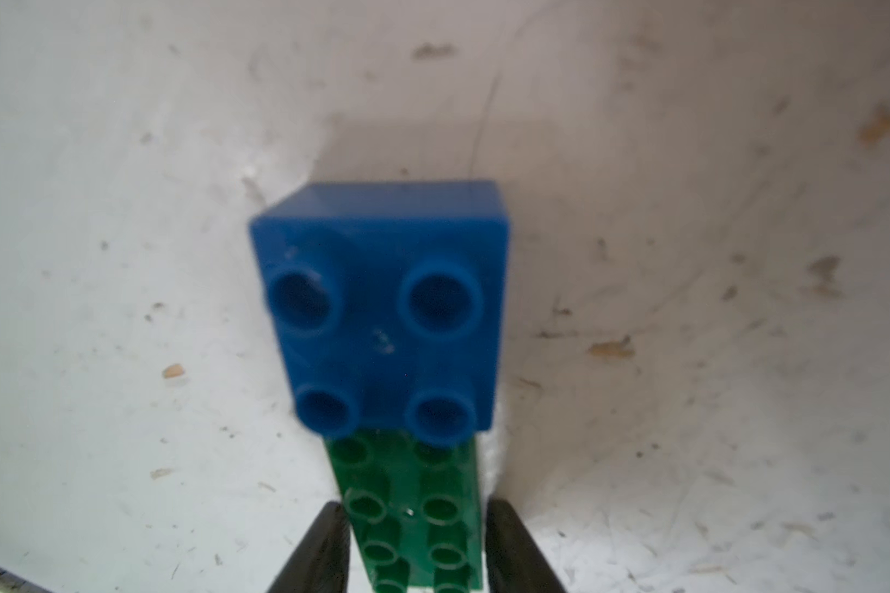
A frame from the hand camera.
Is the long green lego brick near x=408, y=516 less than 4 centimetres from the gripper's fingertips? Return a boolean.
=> True
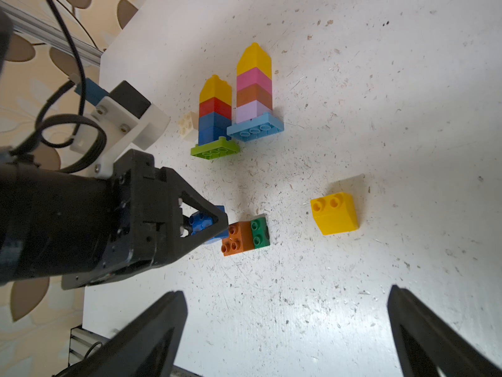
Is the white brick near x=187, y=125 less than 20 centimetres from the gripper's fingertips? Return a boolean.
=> False
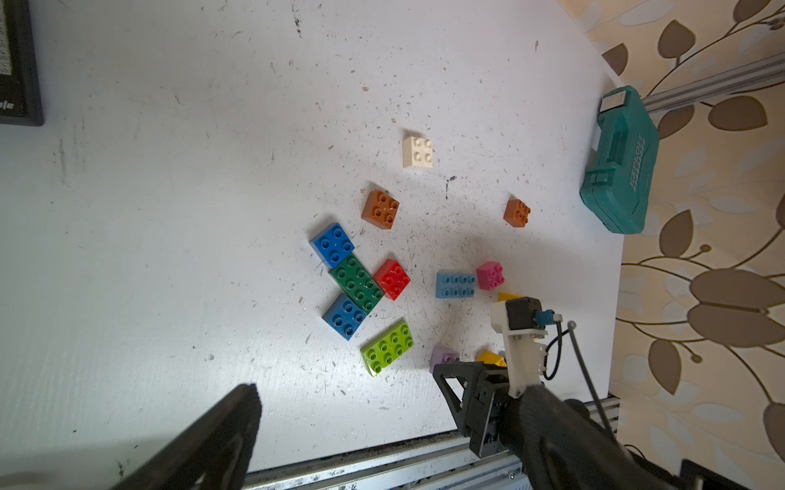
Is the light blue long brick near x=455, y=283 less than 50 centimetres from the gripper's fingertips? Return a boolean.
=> True
